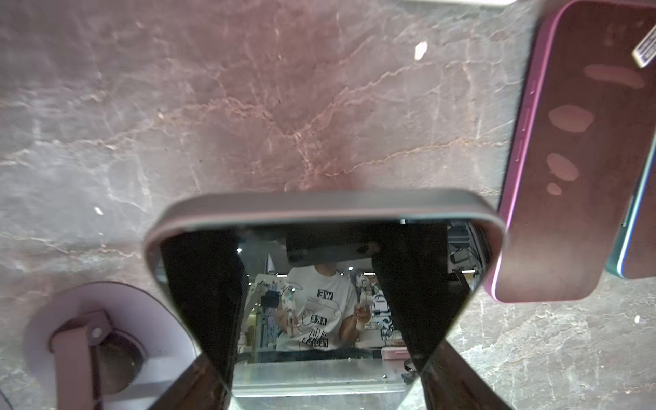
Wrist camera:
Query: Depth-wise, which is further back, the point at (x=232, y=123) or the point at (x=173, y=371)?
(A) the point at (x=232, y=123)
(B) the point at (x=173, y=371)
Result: B
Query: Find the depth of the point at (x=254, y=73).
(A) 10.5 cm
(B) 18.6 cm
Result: A
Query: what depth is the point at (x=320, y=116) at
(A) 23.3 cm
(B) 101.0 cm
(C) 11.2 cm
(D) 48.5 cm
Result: C
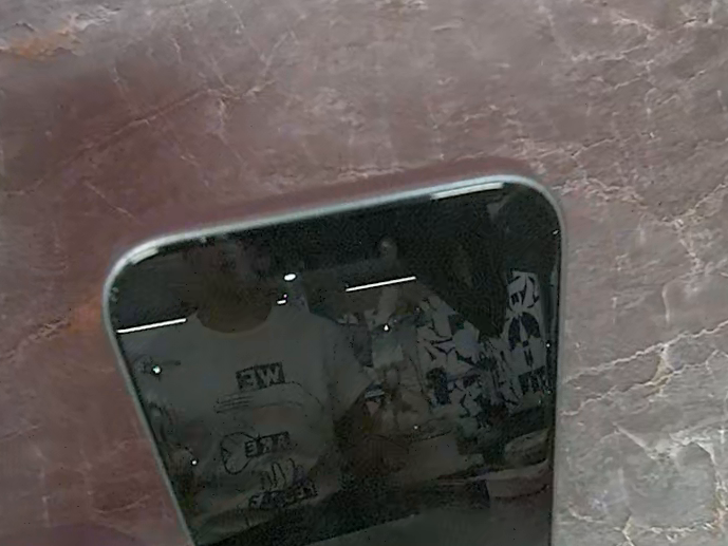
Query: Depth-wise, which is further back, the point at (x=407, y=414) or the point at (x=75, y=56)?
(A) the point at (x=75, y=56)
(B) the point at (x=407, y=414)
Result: A
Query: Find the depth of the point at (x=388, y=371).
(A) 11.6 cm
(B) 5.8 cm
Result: A
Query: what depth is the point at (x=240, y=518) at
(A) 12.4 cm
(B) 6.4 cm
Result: A
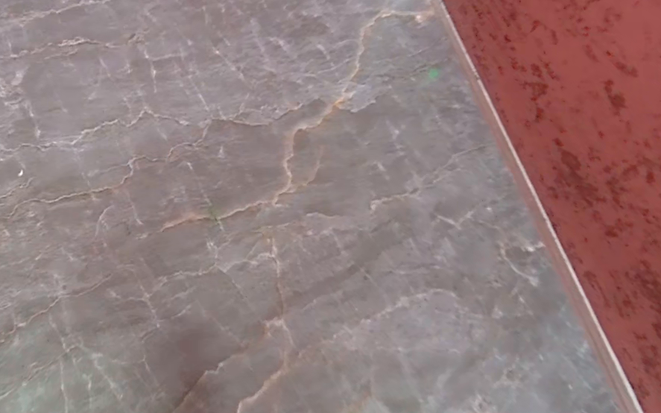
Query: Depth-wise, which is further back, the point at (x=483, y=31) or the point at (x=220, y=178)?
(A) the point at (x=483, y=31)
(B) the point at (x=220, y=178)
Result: A
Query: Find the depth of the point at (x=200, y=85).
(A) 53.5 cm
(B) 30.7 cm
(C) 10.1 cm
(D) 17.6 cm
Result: B
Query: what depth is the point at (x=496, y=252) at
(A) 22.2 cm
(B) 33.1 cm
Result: B
